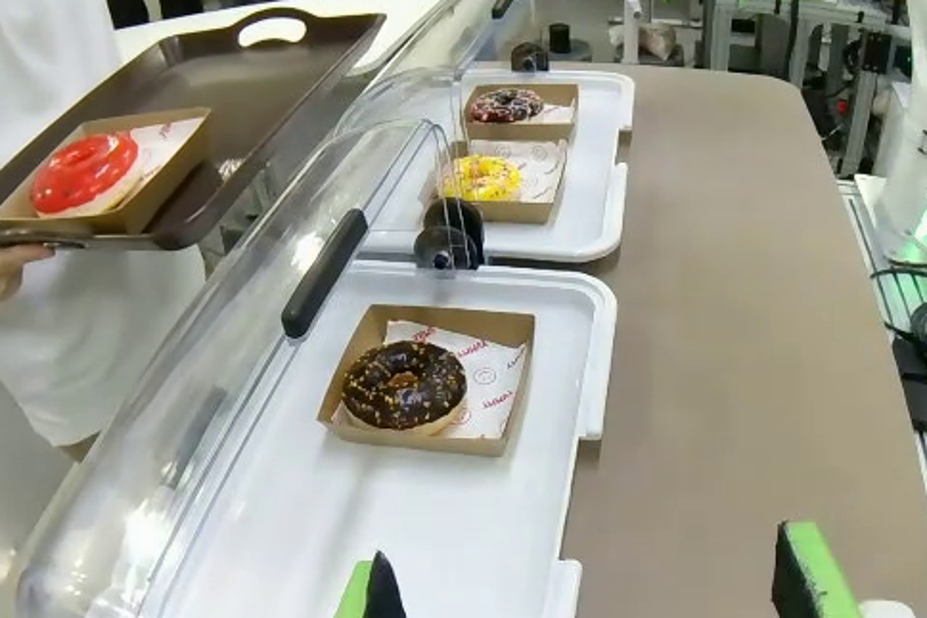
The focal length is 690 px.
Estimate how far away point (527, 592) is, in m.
0.414
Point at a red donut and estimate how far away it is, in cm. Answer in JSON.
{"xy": [92, 171], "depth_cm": 40.9}
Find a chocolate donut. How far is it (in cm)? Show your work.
Location: (403, 385)
Opposite edges: (345, 380), (463, 393)
Apparent size = sqrt((463 - 345)^2 + (393 - 380)^2) = 119 px
True size: about 9.0 cm
Depth = focal length * true size / apparent size = 690 * 9.0 / 119 = 52.2 cm
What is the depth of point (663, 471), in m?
0.481
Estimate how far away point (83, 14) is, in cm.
52.8
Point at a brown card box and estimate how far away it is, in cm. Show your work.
Location: (500, 328)
Opposite edges: (336, 369), (527, 386)
Apparent size = sqrt((527 - 336)^2 + (386 - 369)^2) = 192 px
True size: about 15.0 cm
Depth = focal length * true size / apparent size = 690 * 15.0 / 192 = 53.9 cm
